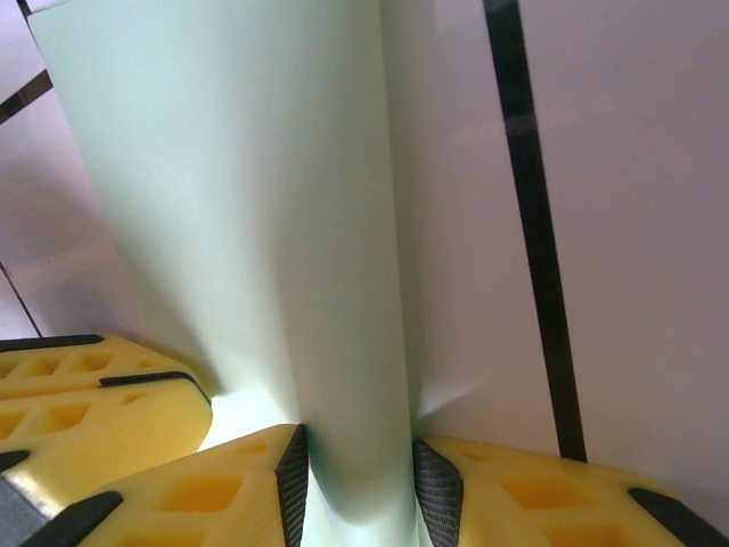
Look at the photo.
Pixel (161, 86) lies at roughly 3 inches from the camera.
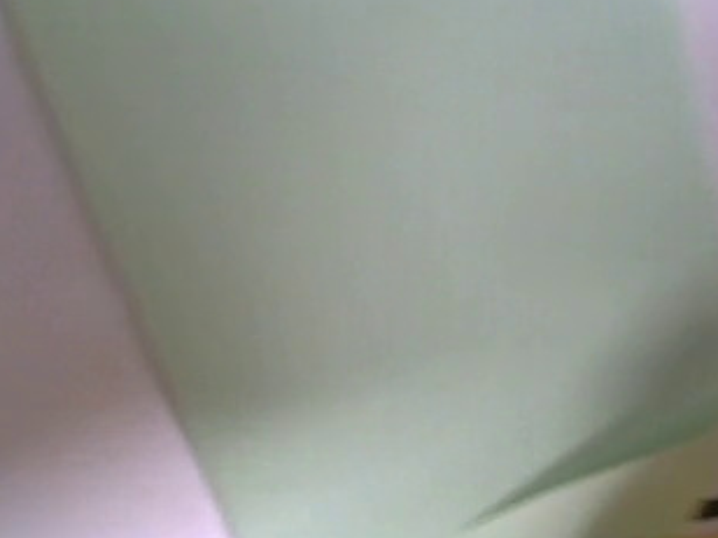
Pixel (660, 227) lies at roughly 6 inches from the camera.
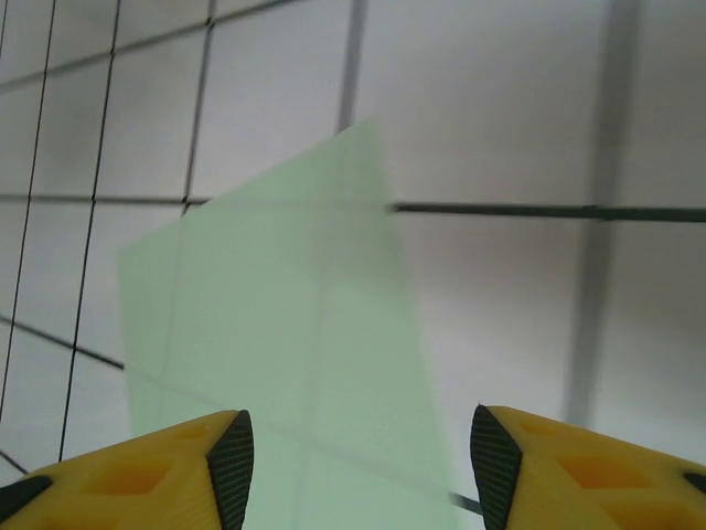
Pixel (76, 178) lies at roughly 12 inches from the camera.
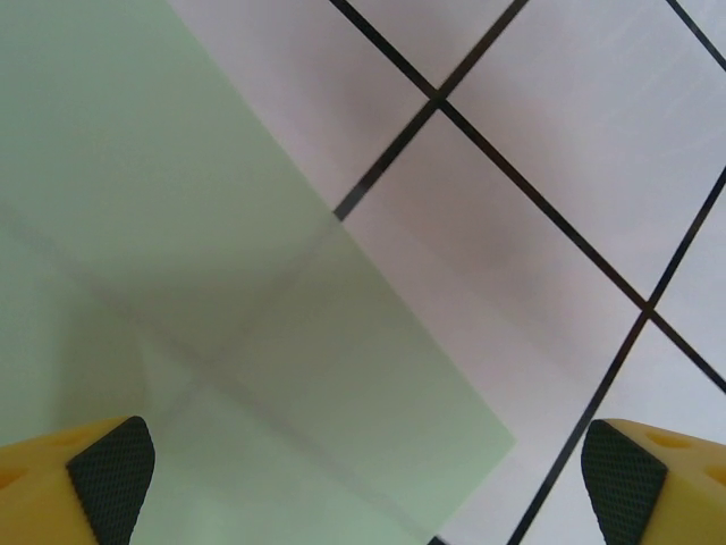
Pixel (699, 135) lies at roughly 6 inches from the camera.
